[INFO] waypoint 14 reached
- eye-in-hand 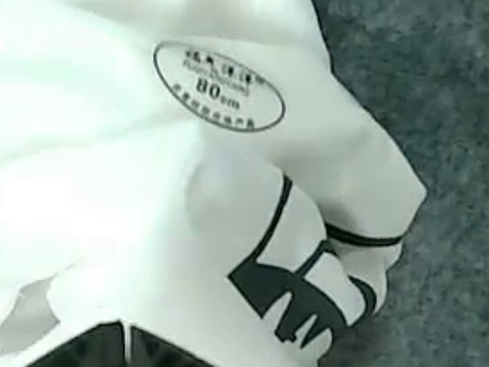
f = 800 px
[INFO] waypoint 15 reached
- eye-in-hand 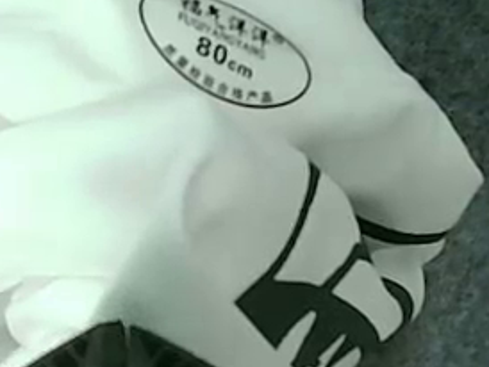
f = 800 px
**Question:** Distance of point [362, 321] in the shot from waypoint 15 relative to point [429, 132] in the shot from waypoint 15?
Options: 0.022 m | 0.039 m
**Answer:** 0.039 m

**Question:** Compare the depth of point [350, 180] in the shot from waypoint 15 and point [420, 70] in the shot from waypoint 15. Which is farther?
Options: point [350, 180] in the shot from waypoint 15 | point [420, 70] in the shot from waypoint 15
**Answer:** point [420, 70] in the shot from waypoint 15

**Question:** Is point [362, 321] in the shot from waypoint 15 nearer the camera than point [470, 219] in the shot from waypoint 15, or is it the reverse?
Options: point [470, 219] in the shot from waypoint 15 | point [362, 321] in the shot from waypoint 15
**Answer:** point [362, 321] in the shot from waypoint 15

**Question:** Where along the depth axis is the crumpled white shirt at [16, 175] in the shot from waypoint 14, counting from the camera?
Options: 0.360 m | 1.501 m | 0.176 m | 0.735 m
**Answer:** 0.176 m

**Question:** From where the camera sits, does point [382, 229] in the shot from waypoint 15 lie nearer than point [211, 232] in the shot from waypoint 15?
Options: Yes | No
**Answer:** No

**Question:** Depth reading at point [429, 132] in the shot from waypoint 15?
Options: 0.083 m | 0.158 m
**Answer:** 0.158 m

